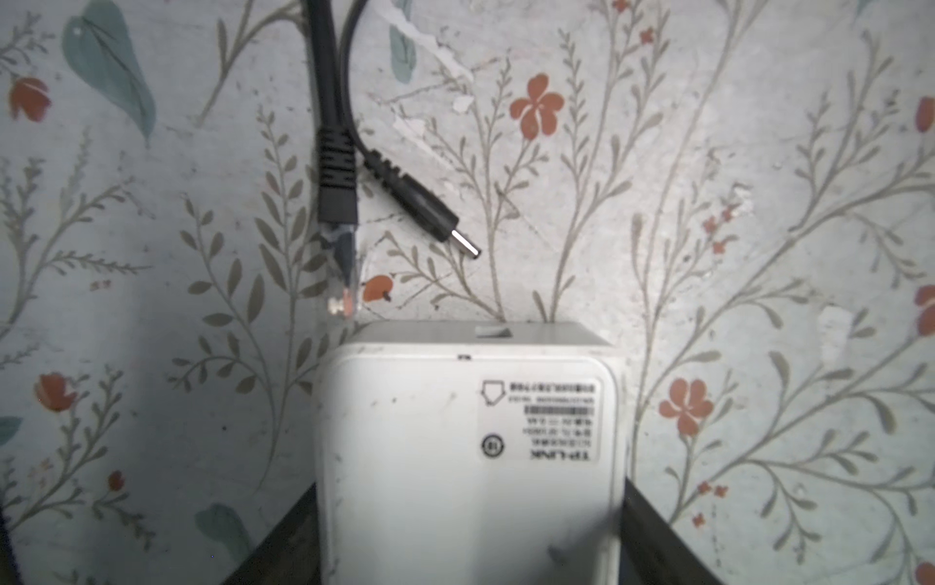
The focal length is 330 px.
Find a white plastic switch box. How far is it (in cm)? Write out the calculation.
Position in the image: (465, 456)
Edges: (315, 452), (625, 452)
Span in the image = 625 − 315 = 310 px
Real span ≈ 6.3 cm
Distance = focal length × real span ÷ span in the image = 330 × 6.3 ÷ 310 = 6.7 cm
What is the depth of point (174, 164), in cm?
9.0
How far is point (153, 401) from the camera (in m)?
0.098
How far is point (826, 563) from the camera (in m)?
0.099
